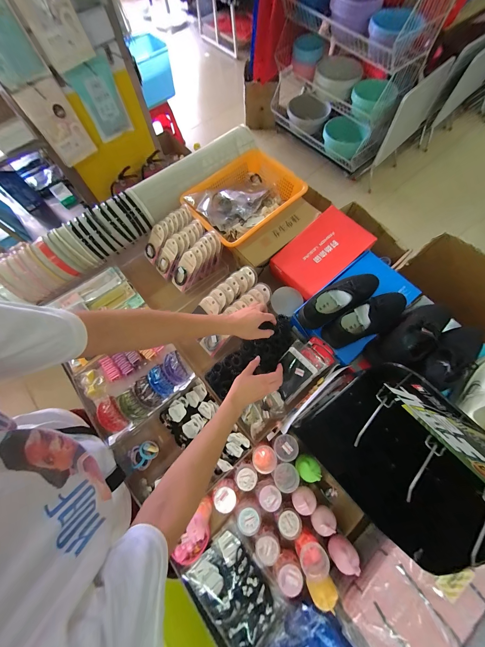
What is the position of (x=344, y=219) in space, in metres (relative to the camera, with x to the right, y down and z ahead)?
(0.325, -0.333, 0.726)

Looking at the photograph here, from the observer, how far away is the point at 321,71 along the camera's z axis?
1.918 m

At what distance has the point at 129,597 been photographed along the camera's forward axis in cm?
22.7

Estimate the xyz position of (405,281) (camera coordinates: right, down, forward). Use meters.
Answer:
(0.483, -0.124, 0.674)

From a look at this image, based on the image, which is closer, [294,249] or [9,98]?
[294,249]

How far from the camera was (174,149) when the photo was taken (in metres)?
2.205

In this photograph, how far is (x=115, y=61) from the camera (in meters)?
1.267

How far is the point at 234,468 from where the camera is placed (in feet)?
1.931

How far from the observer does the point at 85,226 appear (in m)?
0.745

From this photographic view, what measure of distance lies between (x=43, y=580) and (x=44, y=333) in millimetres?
225

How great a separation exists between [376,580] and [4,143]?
2.216 meters

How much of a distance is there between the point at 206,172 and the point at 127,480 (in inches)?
41.34

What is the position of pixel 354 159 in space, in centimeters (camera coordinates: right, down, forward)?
(106.3, -155.8, 216.2)

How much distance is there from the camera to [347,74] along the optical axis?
5.859 feet

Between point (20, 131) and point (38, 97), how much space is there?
0.636 ft

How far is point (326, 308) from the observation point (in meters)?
0.617

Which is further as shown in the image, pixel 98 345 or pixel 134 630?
pixel 98 345

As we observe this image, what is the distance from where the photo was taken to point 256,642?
480 millimetres

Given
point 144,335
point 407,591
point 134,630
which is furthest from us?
point 407,591

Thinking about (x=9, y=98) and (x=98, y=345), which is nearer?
(x=98, y=345)

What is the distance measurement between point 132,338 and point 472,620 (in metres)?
0.835

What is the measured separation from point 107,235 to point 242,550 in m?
0.992

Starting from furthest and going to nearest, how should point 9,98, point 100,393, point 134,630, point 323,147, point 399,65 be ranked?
point 323,147
point 399,65
point 9,98
point 100,393
point 134,630
